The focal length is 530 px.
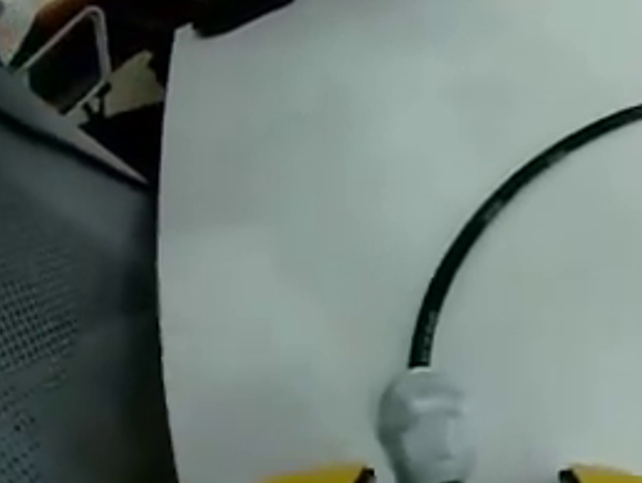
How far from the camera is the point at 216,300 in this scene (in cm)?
20.3

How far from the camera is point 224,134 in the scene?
0.292 m

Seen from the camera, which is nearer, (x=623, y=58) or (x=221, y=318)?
(x=221, y=318)

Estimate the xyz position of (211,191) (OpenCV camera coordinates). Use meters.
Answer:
(-0.055, -0.024, 0.255)

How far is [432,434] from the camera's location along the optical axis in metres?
0.127

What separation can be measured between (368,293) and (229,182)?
0.358ft

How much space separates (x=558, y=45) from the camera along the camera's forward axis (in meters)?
0.256

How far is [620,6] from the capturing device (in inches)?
10.76

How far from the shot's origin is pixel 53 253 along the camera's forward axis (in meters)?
0.216

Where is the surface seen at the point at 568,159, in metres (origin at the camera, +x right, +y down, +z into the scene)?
(0.099, -0.034, 0.192)

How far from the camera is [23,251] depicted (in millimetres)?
205

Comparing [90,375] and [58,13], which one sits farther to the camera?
[58,13]

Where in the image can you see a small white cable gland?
[422,424]

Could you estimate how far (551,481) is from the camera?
11.6 cm

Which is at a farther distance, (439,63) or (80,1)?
(80,1)

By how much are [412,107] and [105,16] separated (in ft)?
4.451

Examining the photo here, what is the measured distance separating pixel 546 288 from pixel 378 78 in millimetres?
172

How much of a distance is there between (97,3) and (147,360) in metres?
1.368
